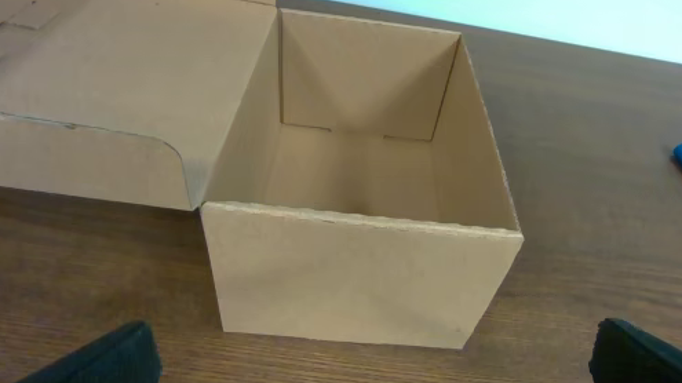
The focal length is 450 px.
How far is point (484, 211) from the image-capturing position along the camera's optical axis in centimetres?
22.5

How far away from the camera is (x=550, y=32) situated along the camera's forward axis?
22.48 inches

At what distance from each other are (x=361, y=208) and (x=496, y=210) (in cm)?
12.7

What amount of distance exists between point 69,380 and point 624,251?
0.35m

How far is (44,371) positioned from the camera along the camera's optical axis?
75mm

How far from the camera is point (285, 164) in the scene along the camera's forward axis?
0.35 meters

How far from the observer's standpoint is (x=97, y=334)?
0.792 feet

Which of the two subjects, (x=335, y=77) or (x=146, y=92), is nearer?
(x=146, y=92)

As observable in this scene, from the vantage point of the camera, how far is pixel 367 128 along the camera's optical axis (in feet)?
1.24

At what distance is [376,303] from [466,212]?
80 millimetres

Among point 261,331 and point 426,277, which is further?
point 261,331

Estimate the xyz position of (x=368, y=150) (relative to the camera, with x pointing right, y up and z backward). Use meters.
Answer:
(0.023, 0.033, -0.367)

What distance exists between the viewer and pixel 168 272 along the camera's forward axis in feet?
0.89

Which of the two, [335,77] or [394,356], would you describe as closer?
[394,356]

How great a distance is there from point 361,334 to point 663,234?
266 millimetres

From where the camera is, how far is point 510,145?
15.62 inches

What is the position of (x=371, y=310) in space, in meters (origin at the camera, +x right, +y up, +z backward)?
(0.016, -0.060, -0.226)

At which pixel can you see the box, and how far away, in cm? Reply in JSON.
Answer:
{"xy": [360, 280], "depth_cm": 20.8}
